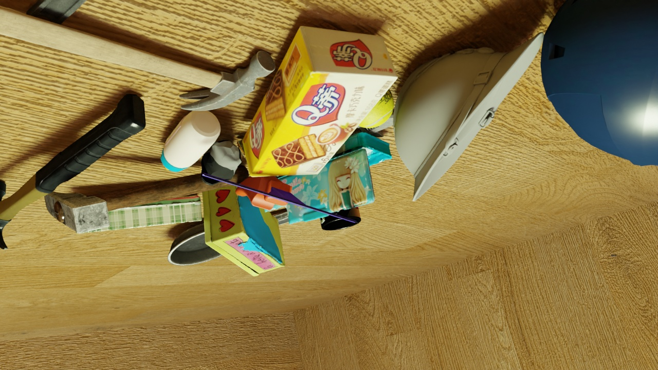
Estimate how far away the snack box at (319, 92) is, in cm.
59.4
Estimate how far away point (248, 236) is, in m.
0.899
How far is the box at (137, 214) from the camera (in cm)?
83.9
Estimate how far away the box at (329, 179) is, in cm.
81.3
